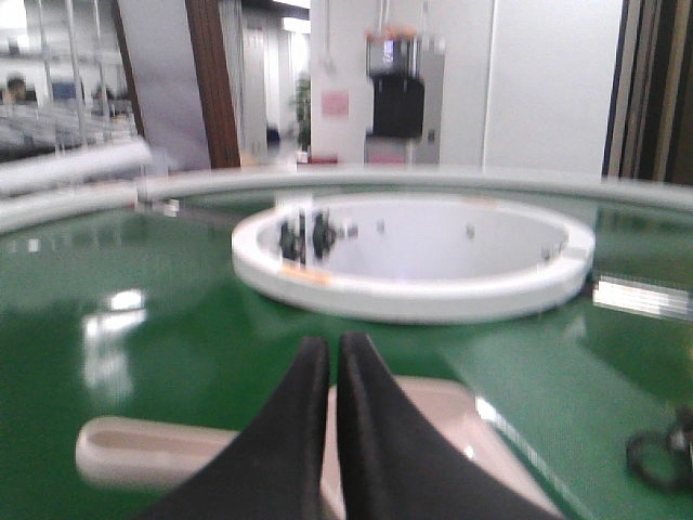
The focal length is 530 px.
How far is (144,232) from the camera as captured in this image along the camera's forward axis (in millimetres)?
1046

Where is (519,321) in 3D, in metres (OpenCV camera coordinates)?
(0.225, 0.101, 0.634)

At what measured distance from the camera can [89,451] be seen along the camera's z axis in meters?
0.268

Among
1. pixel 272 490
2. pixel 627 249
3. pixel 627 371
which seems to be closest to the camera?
pixel 272 490

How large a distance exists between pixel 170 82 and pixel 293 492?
2.085m

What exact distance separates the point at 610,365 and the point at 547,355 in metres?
0.058

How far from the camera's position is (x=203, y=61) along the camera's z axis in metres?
1.849

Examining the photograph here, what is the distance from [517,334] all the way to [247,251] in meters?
0.381

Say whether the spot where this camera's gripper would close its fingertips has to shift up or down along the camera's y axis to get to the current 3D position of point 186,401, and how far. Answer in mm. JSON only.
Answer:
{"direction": "down", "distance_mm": 116}

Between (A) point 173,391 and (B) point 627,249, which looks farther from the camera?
(B) point 627,249

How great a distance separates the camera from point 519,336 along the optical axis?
0.600m

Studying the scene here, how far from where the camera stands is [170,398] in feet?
1.575

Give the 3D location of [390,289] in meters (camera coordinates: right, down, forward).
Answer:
(0.073, 0.065, 0.638)

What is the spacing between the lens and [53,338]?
596mm

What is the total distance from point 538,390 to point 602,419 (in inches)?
2.27

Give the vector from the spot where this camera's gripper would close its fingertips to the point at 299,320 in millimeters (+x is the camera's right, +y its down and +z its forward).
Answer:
(-36, 71, 523)

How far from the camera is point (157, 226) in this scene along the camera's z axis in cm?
109.8

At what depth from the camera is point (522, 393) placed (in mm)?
486

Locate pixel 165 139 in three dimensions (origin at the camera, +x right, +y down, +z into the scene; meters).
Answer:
(-0.643, -0.379, 2.107)

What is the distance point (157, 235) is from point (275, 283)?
16.80 inches

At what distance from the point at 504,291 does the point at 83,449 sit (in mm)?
493

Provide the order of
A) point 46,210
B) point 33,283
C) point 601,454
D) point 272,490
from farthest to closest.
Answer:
point 46,210 > point 33,283 > point 601,454 > point 272,490

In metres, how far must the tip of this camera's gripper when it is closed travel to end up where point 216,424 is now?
0.357

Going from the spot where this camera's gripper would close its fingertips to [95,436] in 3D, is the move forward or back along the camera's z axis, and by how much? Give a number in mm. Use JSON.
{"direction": "forward", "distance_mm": 164}

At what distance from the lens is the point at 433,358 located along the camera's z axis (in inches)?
21.67

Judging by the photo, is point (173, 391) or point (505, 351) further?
point (505, 351)

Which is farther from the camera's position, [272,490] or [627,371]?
[627,371]
